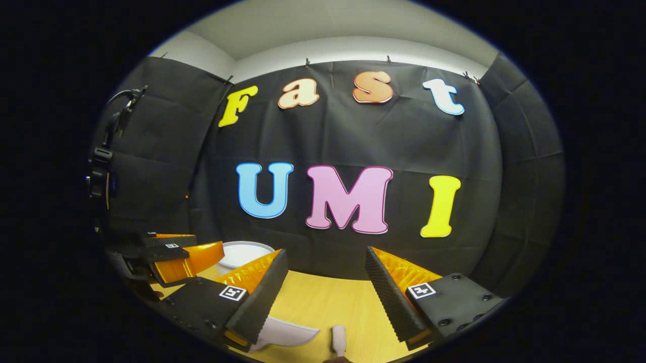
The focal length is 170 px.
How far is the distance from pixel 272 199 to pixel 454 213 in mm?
598

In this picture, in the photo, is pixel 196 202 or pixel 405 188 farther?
pixel 196 202

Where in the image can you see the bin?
(246,252)

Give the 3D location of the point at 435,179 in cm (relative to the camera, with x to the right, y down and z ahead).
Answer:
(33.2, -2.0, 39.9)

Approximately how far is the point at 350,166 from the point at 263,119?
0.382 m

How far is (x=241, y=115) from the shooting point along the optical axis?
0.551m

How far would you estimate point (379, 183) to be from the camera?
42.6cm

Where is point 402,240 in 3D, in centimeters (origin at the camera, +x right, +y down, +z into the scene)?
(23.4, 18.7, 41.5)

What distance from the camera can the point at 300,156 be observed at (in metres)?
0.480

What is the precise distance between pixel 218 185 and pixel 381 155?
0.609 m

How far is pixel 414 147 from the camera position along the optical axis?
41.6 cm

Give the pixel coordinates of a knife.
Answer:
[288, 333]

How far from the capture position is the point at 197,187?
0.577 metres

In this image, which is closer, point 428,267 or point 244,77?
point 428,267

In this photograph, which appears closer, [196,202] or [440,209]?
[440,209]

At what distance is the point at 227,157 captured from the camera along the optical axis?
54.3cm

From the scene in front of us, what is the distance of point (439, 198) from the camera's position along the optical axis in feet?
1.291

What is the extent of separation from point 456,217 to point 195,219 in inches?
42.76

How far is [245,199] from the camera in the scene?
0.518 metres
